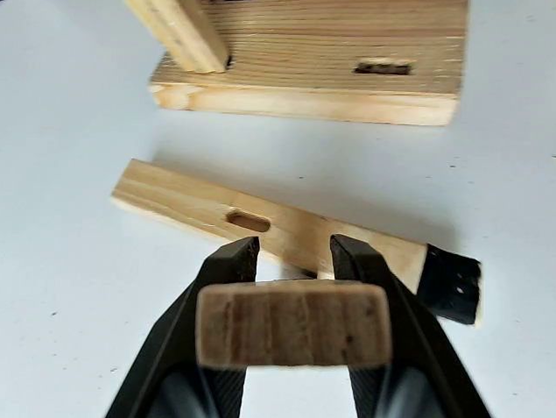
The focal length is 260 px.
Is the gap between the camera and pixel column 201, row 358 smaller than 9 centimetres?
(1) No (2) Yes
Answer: 2
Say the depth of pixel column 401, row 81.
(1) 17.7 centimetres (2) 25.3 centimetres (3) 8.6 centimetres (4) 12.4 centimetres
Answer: 1
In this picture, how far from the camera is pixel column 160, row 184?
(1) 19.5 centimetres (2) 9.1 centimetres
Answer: 1
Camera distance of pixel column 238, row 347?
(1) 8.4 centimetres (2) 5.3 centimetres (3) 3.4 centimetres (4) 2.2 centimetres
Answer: 2
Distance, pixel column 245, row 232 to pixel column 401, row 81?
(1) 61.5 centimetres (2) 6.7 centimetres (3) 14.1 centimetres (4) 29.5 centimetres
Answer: 3
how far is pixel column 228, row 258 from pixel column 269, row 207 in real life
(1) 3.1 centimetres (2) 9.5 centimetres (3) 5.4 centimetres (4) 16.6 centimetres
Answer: 2
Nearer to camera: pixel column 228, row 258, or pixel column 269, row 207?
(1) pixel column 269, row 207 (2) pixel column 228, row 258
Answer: 2
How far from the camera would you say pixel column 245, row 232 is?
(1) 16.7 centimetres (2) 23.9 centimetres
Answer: 1
